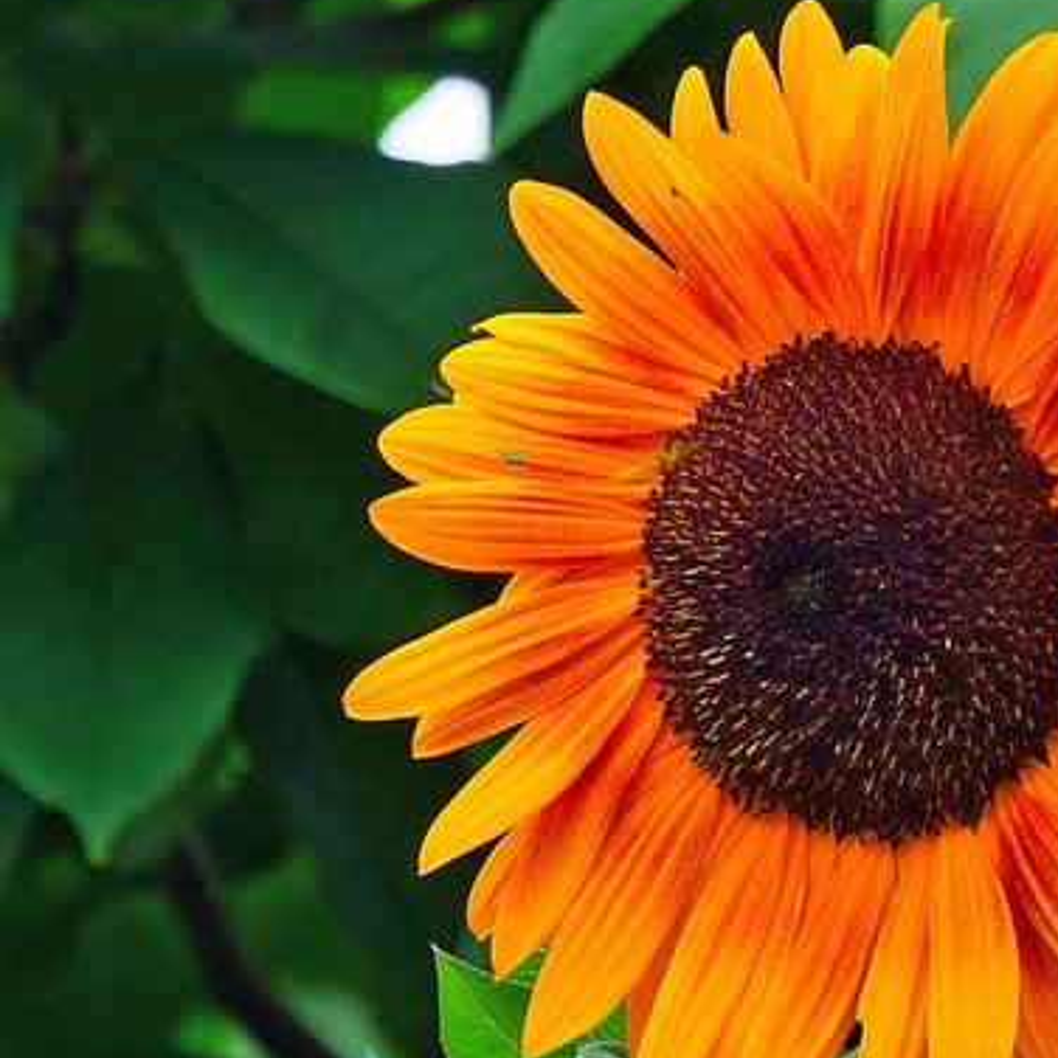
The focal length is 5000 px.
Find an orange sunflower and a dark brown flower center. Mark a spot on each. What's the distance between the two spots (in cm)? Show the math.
Orange sunflower: pixel (873, 609), depth ~ 63.0 cm
Dark brown flower center: pixel (856, 592), depth ~ 63.0 cm
Difference across the image ~ 0.3 cm
Depth difference = 63.0 - 63.0 = 0.0 cm
Distance = sqrt(difference across the image**2 + depth difference**2) = sqrt(0.3**2 + 0.0**2) = 0.3 cm
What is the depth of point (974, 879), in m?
0.62
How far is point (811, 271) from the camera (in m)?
0.64
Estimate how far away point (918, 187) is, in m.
0.63
